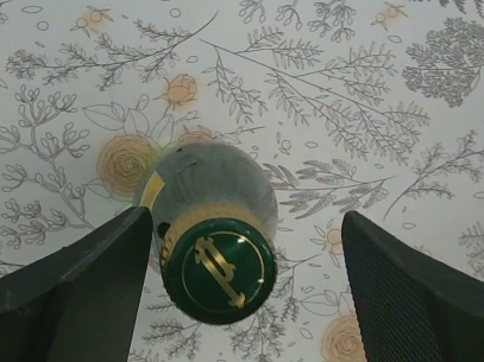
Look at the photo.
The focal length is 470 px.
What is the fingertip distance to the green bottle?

About 0.046m.

